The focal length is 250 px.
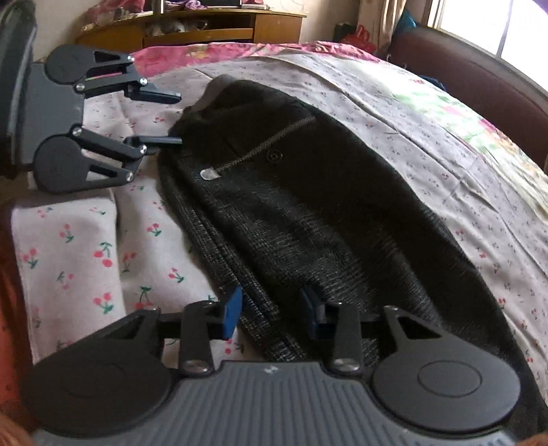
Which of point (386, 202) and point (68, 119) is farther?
point (386, 202)

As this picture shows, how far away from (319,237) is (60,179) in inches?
7.68

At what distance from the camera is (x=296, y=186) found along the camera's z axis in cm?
21.7

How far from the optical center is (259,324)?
5.75 inches

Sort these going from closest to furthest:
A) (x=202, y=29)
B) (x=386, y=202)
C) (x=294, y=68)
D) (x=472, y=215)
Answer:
(x=386, y=202), (x=472, y=215), (x=294, y=68), (x=202, y=29)

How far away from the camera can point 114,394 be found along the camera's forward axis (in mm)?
40

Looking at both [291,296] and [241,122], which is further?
[241,122]

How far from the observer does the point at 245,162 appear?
22.7 cm

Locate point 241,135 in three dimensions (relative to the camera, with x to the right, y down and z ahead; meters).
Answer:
(-0.027, -0.093, 0.234)

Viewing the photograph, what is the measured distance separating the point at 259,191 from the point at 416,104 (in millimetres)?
599

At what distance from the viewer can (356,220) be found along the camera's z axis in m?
0.20

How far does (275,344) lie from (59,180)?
179 mm

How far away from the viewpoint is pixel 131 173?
0.17 meters

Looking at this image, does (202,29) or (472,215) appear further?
(202,29)

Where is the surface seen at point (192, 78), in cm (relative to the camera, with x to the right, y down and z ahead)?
(-15.9, -31.4, 44.2)

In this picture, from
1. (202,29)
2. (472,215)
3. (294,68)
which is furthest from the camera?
(202,29)

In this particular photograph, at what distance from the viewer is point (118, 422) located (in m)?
0.03

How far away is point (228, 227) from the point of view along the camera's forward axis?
18.2 centimetres

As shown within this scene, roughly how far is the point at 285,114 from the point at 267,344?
209mm

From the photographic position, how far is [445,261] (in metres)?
0.18

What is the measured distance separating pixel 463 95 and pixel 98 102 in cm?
221.2

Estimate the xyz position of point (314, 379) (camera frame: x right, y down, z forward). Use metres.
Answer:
(0.010, 0.034, 0.052)

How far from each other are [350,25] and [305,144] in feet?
8.35
